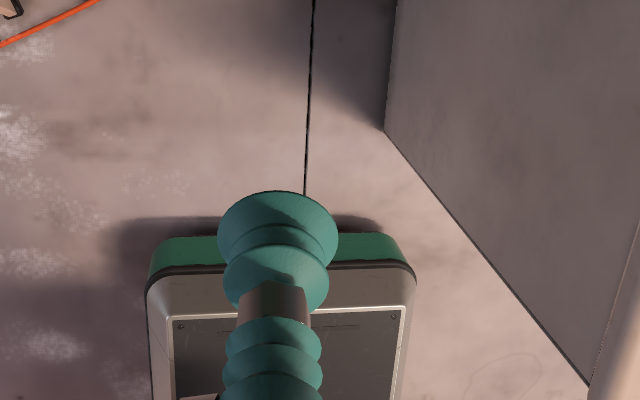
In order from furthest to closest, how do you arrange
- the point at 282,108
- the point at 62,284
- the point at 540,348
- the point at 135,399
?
1. the point at 540,348
2. the point at 135,399
3. the point at 62,284
4. the point at 282,108

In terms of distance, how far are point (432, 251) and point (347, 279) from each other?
317mm

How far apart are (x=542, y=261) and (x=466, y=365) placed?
0.928 m

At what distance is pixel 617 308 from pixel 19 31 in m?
0.963

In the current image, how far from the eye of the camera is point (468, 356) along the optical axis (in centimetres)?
144.2

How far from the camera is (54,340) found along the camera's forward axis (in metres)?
1.243

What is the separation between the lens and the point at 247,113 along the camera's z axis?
1.108 metres

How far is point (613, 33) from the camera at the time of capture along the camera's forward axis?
1.598 feet

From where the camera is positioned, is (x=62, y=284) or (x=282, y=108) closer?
(x=282, y=108)

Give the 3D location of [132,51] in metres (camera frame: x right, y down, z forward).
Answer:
(-0.321, -0.254, 1.031)

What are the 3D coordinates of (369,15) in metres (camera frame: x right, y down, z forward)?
(0.088, -0.328, 1.069)

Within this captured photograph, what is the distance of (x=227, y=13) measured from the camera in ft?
3.378

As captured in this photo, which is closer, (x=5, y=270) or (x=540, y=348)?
(x=5, y=270)

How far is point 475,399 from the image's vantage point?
150.5cm

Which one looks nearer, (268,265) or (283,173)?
(268,265)

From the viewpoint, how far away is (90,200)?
1130 millimetres

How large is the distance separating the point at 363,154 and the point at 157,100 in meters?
0.399

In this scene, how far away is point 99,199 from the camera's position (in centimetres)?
113.2

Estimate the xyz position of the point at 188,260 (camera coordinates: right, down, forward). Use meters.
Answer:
(-0.230, 0.106, 1.052)

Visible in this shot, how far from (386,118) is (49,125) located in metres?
0.608

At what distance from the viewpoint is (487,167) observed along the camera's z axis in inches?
28.25

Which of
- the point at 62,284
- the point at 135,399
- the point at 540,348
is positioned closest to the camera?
the point at 62,284

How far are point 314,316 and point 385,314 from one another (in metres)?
0.124
